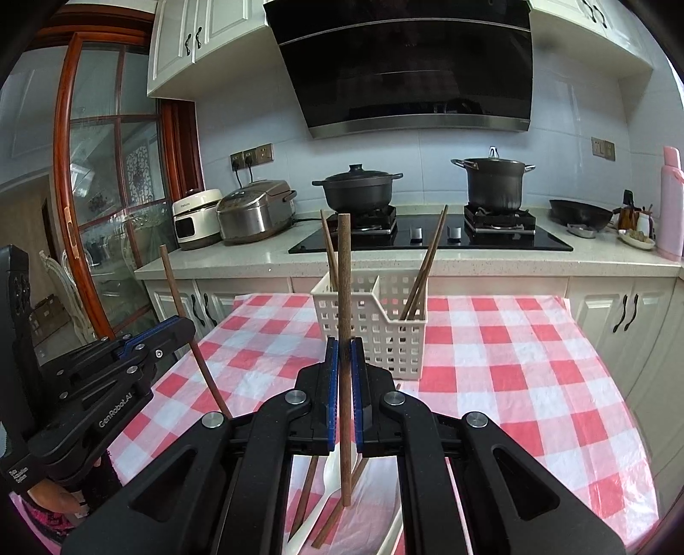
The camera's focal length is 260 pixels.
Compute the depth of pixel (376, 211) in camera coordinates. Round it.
around 80 centimetres
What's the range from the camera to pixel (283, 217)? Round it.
around 100 centimetres
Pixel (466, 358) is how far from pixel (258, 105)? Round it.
around 134 centimetres
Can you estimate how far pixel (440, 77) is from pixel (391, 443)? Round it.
around 103 centimetres
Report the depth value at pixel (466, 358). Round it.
around 38 centimetres
